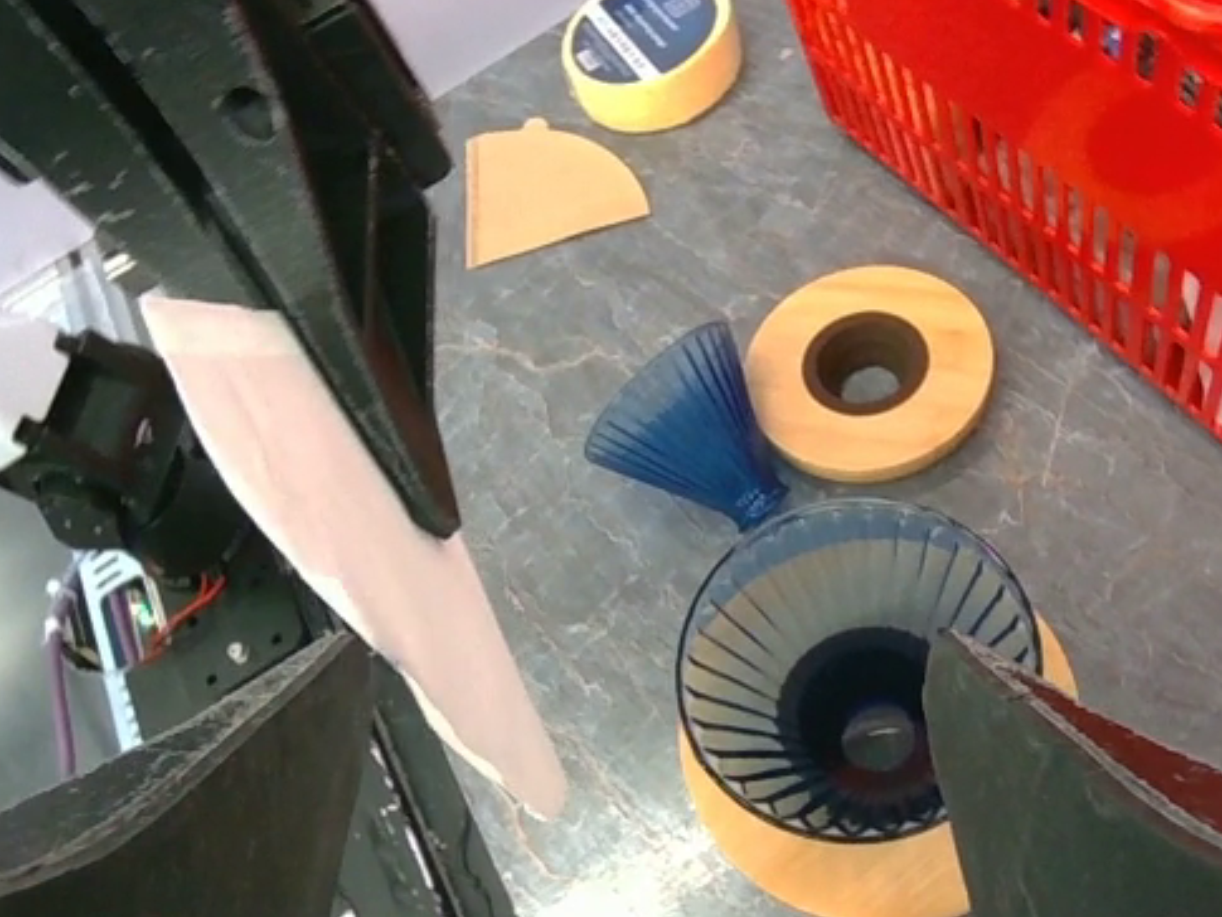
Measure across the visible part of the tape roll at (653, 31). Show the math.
True size ≈ 10.6 cm
Opposite edges: (567, 73), (736, 30)
Size in pixels = √((736 - 567)² + (73 - 30)²) = 174 px
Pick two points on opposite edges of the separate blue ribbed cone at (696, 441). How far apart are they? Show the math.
True size ≈ 7.5 cm
Opposite edges: (674, 495), (737, 349)
Size in pixels = √((737 - 674)² + (495 - 349)²) = 159 px
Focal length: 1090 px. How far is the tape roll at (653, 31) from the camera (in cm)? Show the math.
Depth = focal length · true size / size in pixels = 1090 · 10.6 / 174 = 66.4 cm
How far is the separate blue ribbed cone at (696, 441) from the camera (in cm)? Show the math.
Depth = focal length · true size / size in pixels = 1090 · 7.5 / 159 = 51.4 cm
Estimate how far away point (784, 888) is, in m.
0.313
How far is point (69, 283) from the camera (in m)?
0.764
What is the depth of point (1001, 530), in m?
0.500
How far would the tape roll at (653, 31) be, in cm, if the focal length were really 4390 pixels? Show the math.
Depth = focal length · true size / size in pixels = 4390 · 10.6 / 174 = 267.4 cm
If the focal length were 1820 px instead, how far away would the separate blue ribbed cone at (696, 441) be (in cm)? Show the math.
Depth = focal length · true size / size in pixels = 1820 · 7.5 / 159 = 85.8 cm
